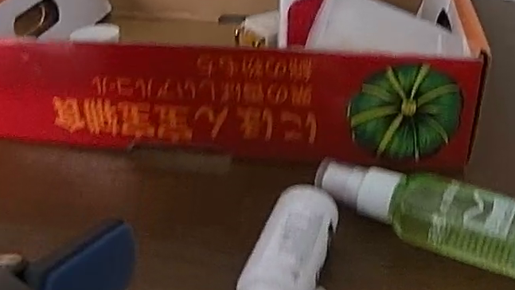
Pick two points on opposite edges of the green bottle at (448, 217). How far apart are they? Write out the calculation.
Actual size ≈ 3.3 cm
Endpoints: (438, 254), (459, 182)
Apparent size = √((459 − 438)² + (254 − 182)²) = 75 px
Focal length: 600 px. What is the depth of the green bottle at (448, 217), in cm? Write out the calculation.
Depth = focal length × actual size / apparent size = 600 × 3.3 / 75 = 26.4 cm
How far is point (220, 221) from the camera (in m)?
0.280
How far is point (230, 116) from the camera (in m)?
0.314
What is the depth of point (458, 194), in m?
0.251
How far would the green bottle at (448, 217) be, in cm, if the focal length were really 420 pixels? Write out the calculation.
Depth = focal length × actual size / apparent size = 420 × 3.3 / 75 = 18.5 cm
